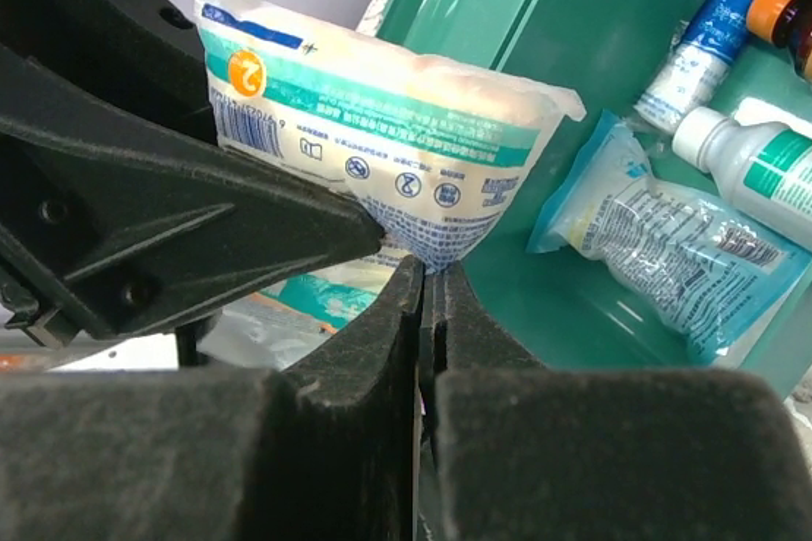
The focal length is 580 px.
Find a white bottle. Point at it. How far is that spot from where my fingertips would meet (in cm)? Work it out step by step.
Where the fingertips would meet: at (429, 266), depth ≈ 14.9 cm
White bottle: at (790, 182), depth ≈ 24.3 cm
Ahead = object depth − fingertip depth = 24.3 − 14.9 = 9.4 cm
Right of the fingertips ≈ 14.9 cm
Down from the fingertips ≈ -2.4 cm
Straight-line distance = √(ahead² + right² + down²) = √(9.4² + 14.9² + (-2.4)²) = 17.8 cm
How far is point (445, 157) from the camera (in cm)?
12.0
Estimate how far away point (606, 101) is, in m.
0.32
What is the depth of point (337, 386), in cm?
7.0
